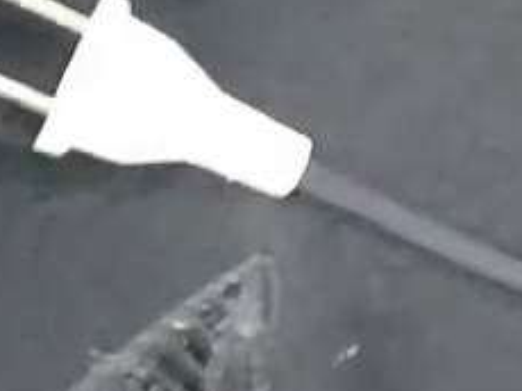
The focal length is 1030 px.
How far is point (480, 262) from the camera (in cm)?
17.2
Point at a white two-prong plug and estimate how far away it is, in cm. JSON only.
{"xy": [135, 103], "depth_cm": 15.5}
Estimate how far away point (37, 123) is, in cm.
15.5
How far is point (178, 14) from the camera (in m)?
0.158
